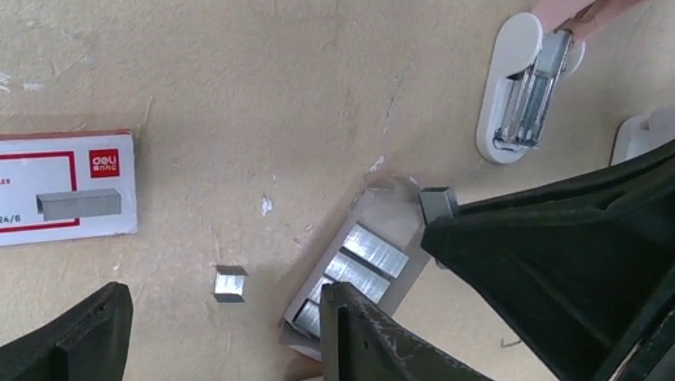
<question>Is pixel (555, 54) nearer the camera than pixel (157, 251) is? Reply YES or NO.</question>
<answer>NO</answer>
<question>Out of pixel (50, 209) and pixel (362, 60), which one is the farther away?</question>
<answer>pixel (362, 60)</answer>
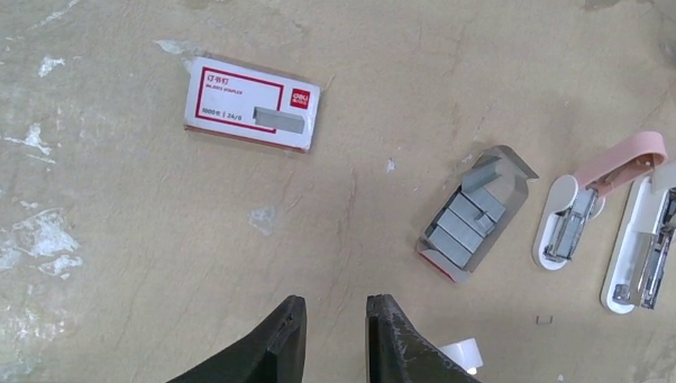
<question>Is pixel (366, 14) nearer the camera than pixel (614, 244) is? Reply YES or NO.</question>
<answer>YES</answer>
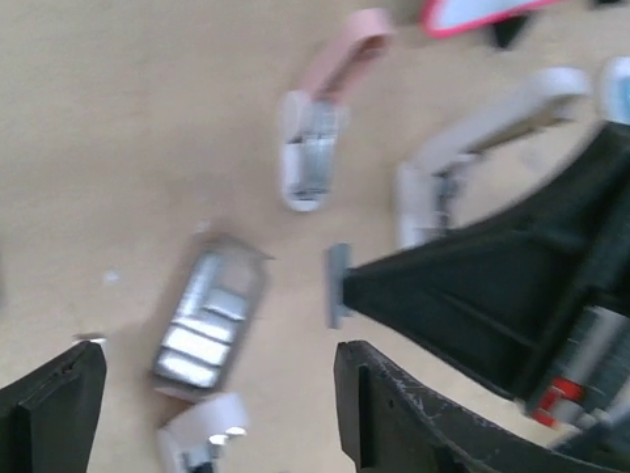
<question>Is pixel (84, 220) nearer the camera than pixel (28, 426) is? Reply YES or NO.</question>
<answer>NO</answer>
